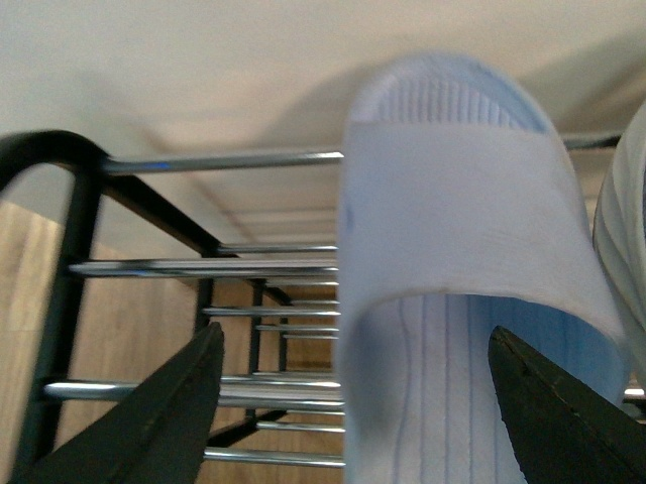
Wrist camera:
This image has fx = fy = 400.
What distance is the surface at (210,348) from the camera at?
approx. 8.9 centimeters
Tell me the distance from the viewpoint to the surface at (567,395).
approx. 7.4 centimeters
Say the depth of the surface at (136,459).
approx. 6.2 centimeters
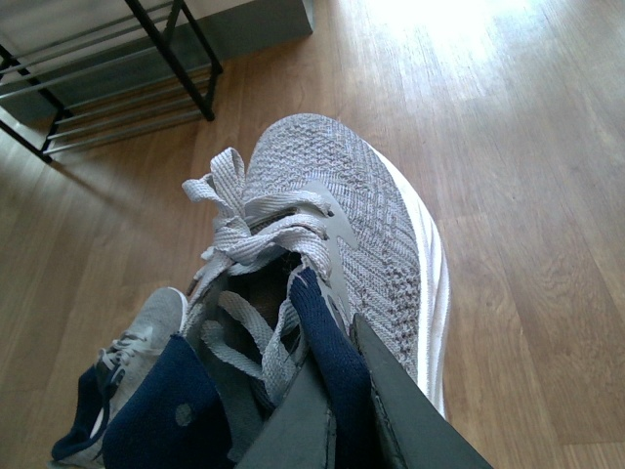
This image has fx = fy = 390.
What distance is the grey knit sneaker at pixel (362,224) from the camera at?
approx. 14.6 centimeters
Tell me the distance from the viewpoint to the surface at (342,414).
approx. 6.9 centimeters
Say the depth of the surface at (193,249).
approx. 73.5 centimeters
